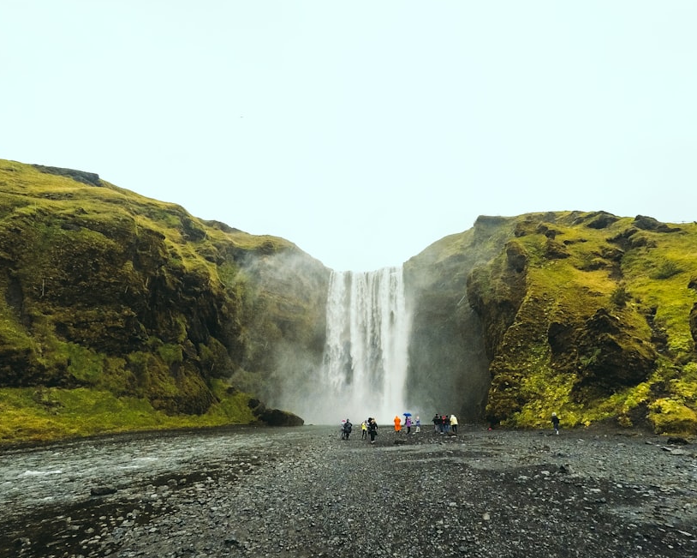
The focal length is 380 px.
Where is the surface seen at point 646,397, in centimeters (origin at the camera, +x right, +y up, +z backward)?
(2484, -989, -3003)

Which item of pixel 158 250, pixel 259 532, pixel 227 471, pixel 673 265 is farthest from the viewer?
pixel 158 250

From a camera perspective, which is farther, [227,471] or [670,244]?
[670,244]

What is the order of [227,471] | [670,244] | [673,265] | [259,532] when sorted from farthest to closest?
[670,244] → [673,265] → [227,471] → [259,532]

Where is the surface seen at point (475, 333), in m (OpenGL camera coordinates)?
(21.16, -9.26, -61.72)

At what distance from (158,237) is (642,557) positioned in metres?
73.7

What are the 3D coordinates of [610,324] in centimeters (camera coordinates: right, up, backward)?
(2571, -454, -3584)

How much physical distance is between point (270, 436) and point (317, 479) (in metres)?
25.9

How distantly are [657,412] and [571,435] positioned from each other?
22.1 ft

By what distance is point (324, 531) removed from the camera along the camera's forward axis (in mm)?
10572

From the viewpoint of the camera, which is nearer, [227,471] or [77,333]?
[227,471]

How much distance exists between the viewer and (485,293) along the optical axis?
5626 cm

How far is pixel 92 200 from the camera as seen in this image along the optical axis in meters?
69.4

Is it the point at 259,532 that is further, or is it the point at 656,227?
the point at 656,227

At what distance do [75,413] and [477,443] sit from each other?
4350cm

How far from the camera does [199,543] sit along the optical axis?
1010 centimetres

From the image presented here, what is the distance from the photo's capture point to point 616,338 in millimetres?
34729

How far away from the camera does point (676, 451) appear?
1948 centimetres

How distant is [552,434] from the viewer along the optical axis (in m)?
30.1

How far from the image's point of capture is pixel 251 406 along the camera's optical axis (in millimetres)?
66118

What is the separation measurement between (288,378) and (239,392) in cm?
1218

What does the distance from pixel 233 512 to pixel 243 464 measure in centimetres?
1035

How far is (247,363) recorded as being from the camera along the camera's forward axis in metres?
74.7
